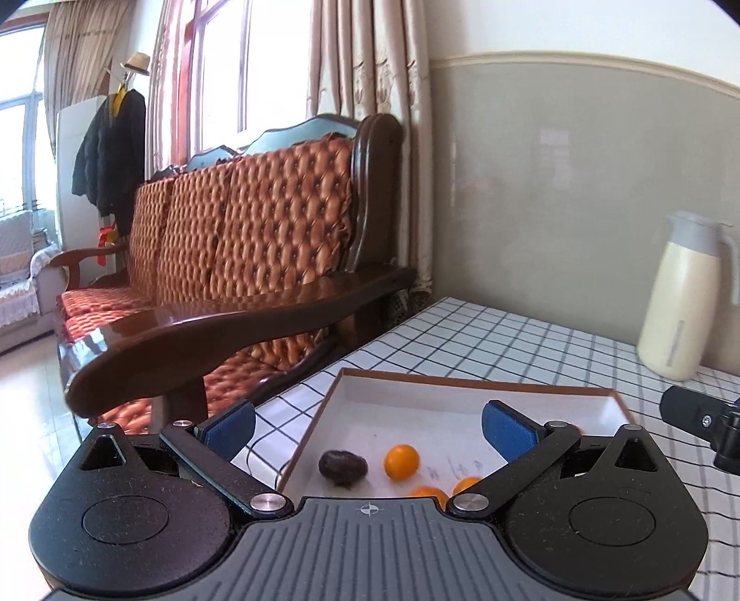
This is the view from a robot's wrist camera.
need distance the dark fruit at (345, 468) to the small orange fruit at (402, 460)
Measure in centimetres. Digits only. 5.0
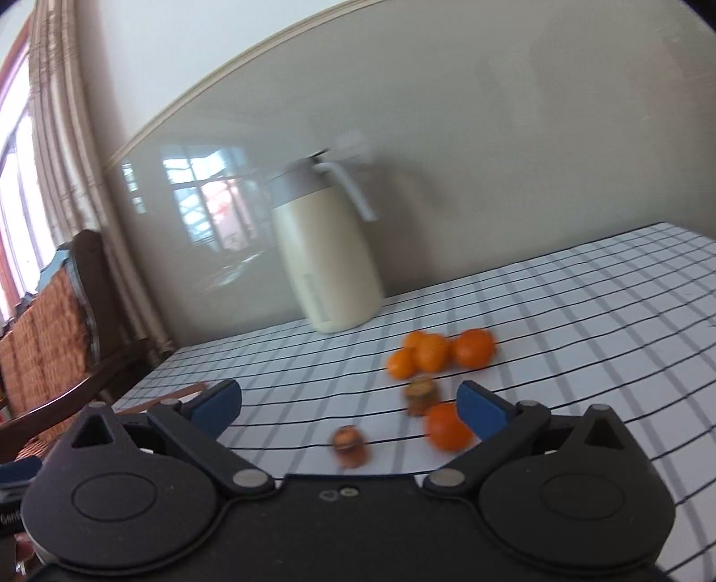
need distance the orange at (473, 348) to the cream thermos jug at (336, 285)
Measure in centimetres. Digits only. 25.3
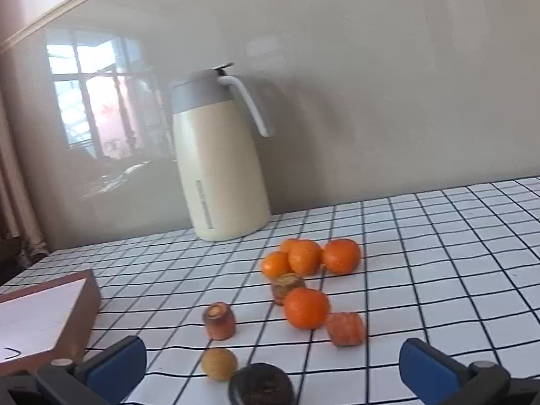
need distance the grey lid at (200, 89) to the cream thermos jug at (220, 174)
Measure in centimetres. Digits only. 13.7
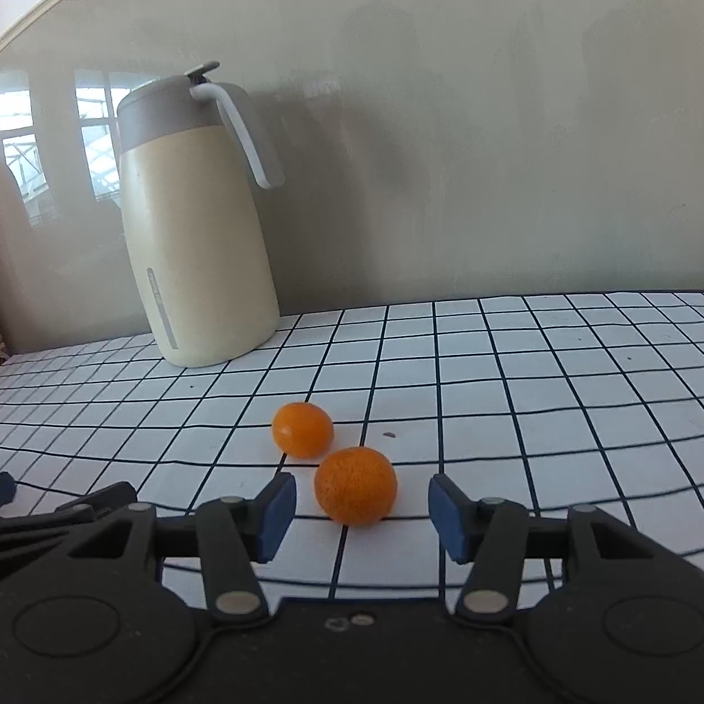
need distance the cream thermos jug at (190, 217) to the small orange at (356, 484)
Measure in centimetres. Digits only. 26.7
